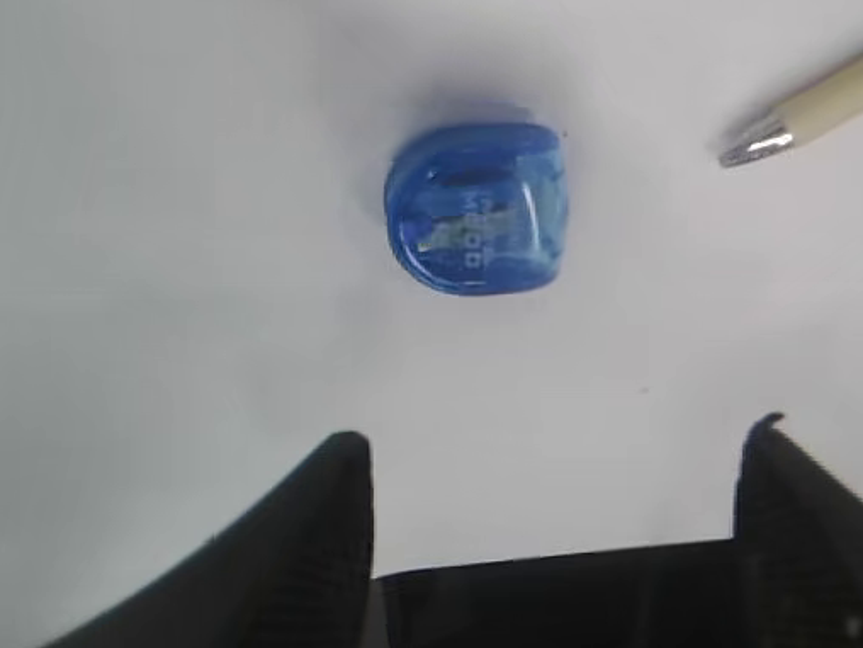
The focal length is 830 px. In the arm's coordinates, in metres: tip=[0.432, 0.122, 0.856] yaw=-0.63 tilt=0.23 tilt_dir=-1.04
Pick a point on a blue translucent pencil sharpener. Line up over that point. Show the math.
Blue translucent pencil sharpener: at (474, 191)
Spot straight below the gripper: (488, 281)
Gap right in the picture: about -0.003 m
Gap up in the picture: about 0.020 m
Picture right, in the arm's axes = (cos(yaw), sin(yaw)) = (cos(-0.63), sin(-0.63)) = (0.808, -0.589)
Picture up, in the arm's axes = (-sin(yaw), cos(yaw)) = (0.589, 0.808)
Move = gap right * picture right + gap up * picture up = -0.003 * (0.808, -0.589) + 0.020 * (0.589, 0.808) = (0.009, 0.018) m
New position = tip + move = (0.432, 0.122) + (0.009, 0.018) = (0.441, 0.140) m
Distance to move = sqrt(0.009^2 + 0.018^2) = 0.02012 m
Lined up before the move (within 0.02 m)? 0.02012 >= 0.02, so no
